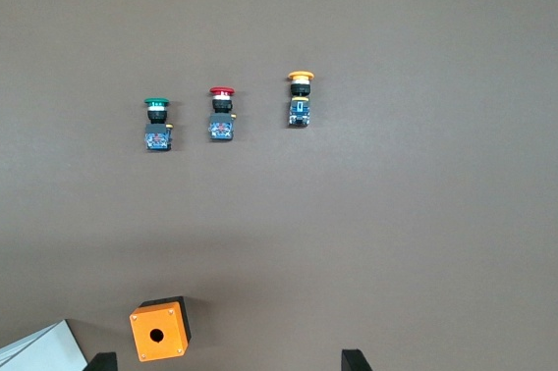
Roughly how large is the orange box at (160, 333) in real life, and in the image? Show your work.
Real size ≈ 9.1 cm
Edge pixels: (154, 300), (166, 357)
Apparent size = √((166 − 154)² + (357 − 300)²) = 58 px
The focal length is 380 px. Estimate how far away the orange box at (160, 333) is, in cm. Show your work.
Distance = focal length × real size / apparent size = 380 × 9.1 / 58 = 59.6 cm
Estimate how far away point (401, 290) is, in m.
0.628
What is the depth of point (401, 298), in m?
0.629
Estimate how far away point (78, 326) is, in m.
0.653
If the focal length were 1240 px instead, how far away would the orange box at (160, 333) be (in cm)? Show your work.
Distance = focal length × real size / apparent size = 1240 × 9.1 / 58 = 194.6 cm
